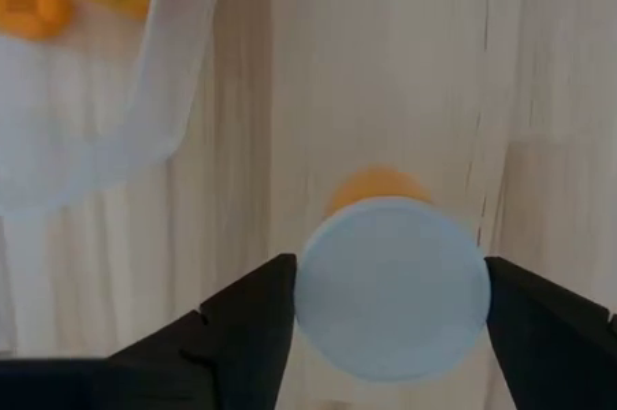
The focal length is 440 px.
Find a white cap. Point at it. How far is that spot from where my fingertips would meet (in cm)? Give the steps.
Where the fingertips would meet: at (398, 281), depth ~ 11.0 cm
White cap: at (391, 289), depth ~ 10.1 cm
Ahead = object depth - fingertip depth = 10.1 - 11.0 = -0.9 cm
Right of the fingertips ~ -0.2 cm
Down from the fingertips ~ 0.0 cm
Distance = sqrt(ahead**2 + right**2 + down**2) = sqrt((-0.9)**2 + (-0.2)**2 + 0.0**2) = 0.9 cm
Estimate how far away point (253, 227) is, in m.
0.22
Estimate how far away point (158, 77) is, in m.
0.21
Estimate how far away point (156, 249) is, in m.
0.23
